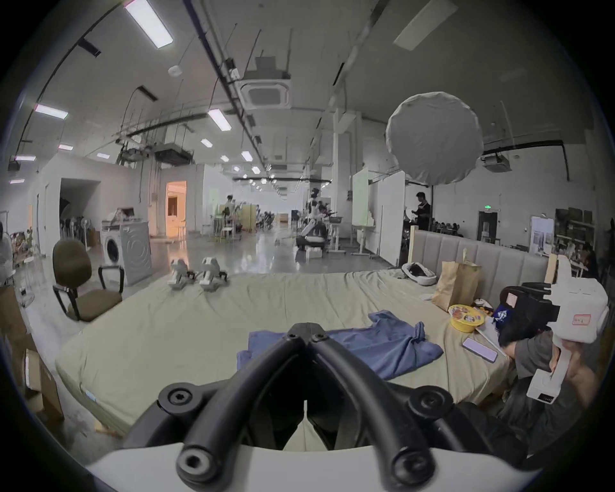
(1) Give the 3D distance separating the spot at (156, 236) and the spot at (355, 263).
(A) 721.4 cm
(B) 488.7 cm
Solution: A
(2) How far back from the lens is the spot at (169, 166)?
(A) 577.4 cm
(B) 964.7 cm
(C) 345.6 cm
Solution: A
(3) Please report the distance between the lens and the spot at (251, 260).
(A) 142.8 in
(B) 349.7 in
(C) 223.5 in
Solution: A
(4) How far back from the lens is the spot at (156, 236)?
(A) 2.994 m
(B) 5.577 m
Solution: B
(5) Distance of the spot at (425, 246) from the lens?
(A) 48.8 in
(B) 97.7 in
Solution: A
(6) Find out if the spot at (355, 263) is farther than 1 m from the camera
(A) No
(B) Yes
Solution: B
